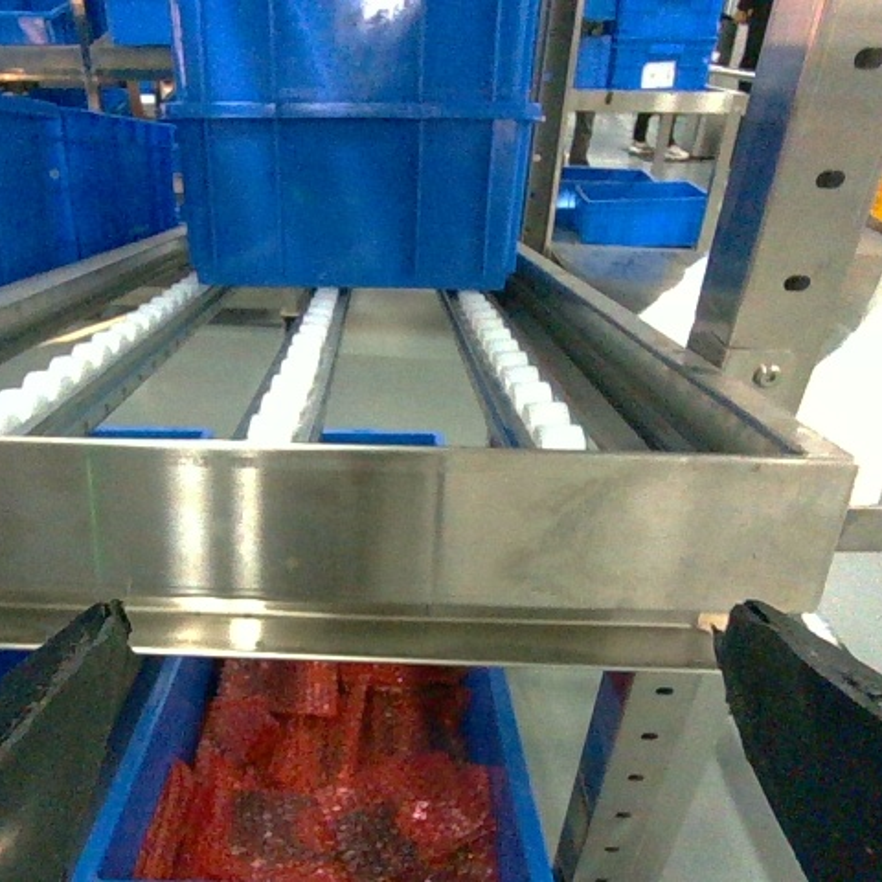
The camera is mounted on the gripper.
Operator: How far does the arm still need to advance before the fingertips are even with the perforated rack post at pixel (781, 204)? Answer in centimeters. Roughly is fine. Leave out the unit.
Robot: 28
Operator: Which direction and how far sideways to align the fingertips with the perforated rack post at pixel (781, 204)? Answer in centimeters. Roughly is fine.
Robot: 19 right
